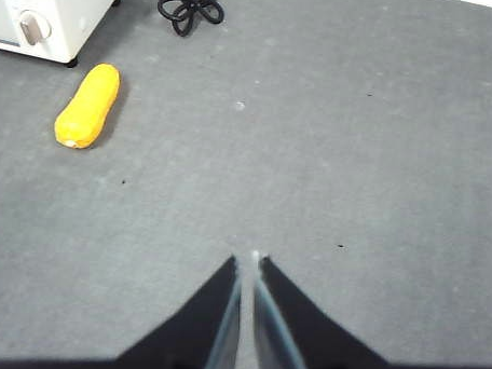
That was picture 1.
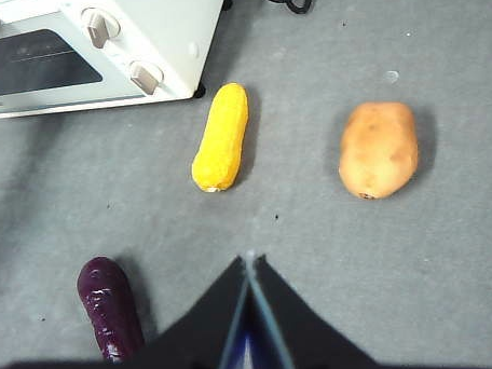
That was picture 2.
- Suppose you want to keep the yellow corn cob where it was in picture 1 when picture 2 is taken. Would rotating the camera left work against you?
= yes
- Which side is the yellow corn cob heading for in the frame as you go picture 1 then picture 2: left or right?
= right
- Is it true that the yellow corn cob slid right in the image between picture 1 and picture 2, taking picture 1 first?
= yes
